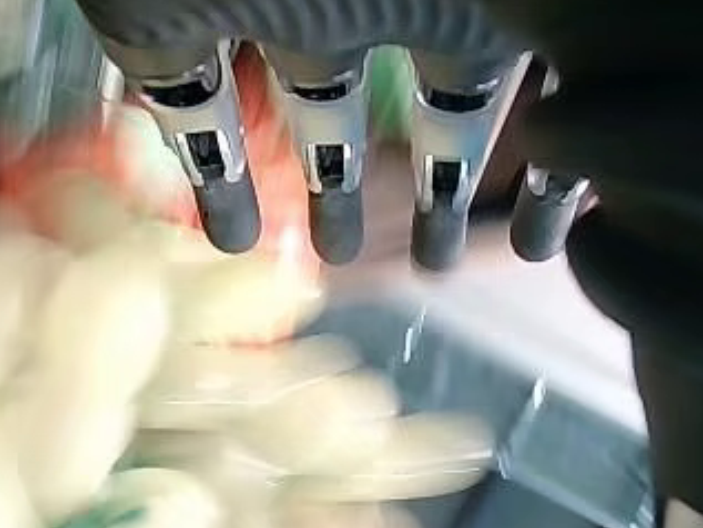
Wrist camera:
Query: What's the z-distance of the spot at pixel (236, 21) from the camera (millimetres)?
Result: 81
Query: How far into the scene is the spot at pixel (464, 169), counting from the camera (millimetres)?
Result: 160
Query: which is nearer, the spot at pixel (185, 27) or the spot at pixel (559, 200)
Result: spot at pixel (185, 27)
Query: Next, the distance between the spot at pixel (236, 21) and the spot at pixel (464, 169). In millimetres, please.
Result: 87
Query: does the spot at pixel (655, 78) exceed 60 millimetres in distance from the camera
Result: No.
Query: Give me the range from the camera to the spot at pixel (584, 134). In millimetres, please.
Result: 50
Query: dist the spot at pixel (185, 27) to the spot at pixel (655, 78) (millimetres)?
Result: 51
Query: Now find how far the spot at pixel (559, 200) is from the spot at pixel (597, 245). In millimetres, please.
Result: 106
